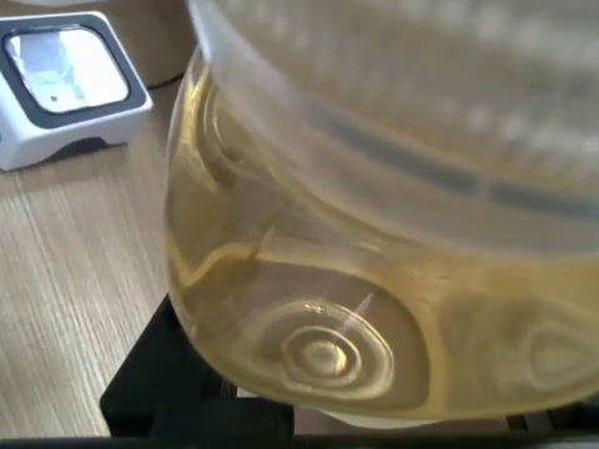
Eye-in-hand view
Depth difference? pixel <171, 23> vs. pixel <61, 240>. No need to be exact. Spell it out. Fifteen centimetres.
Does pixel <96, 21> lie farther from the camera than pixel <127, 151>? No.
Checking: how far is pixel <130, 107> from my camera right now? No need to be exact. Spell it out. Thirty-four centimetres.
What's the depth to pixel <41, 215>? No need to be exact. Spell it out. Thirty-four centimetres.
what depth is pixel <10, 419> at
No need to be exact. Spell it out. Twenty-nine centimetres.
What is the true 3D distance from pixel <41, 215> to pixel <127, 151>? No need to be exact. Spell it out. Ten centimetres.
